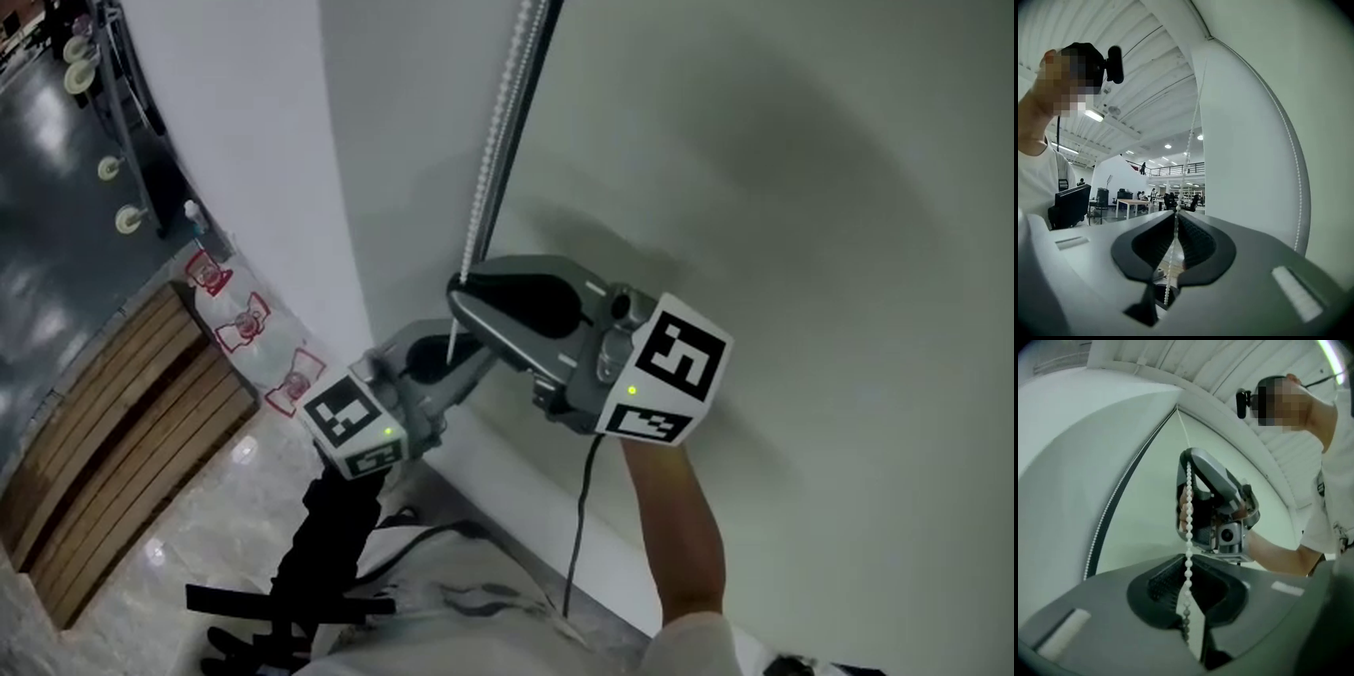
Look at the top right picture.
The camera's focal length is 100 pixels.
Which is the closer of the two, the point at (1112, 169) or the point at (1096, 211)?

The point at (1096, 211)

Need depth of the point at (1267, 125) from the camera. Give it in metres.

0.17 metres

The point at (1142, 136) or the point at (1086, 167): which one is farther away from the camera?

The point at (1086, 167)

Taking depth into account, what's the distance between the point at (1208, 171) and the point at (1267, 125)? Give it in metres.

0.16 metres

